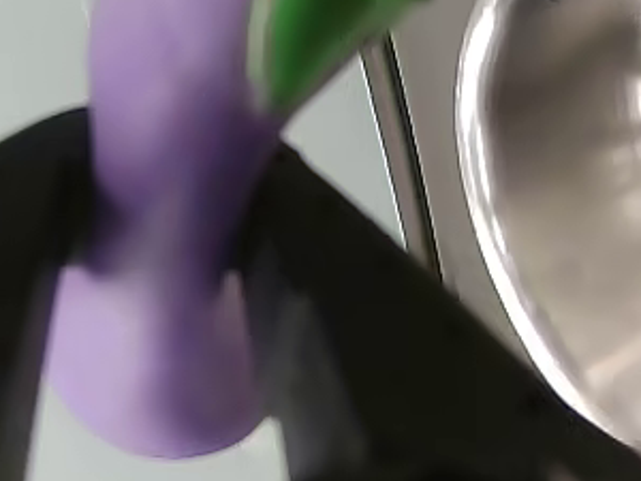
(1) What's the range from the camera to point <383, 78> in centimetres? Leave out the unit.
Solution: 56.3
(2) What's the range from the camera to point <567, 334> in centimetres? Leave out the unit.
Solution: 35.4
(3) What's the range from the camera to point <332, 127> in centimetres? Leave out the unit.
Solution: 56.3
(4) What's the range from the camera to point <575, 174> in centimetres? Leave out the unit.
Solution: 36.0
(5) What's the range from the camera to point <637, 328> in centimetres? Leave out the unit.
Solution: 35.6
(6) What is the Euclidean distance between point <383, 78> and point <575, 174> in centimetres? Leave out the unit.
Solution: 22.5
(7) How far is point <332, 127> to point <567, 334> in centimetres? Leave out the unit.
Solution: 25.2
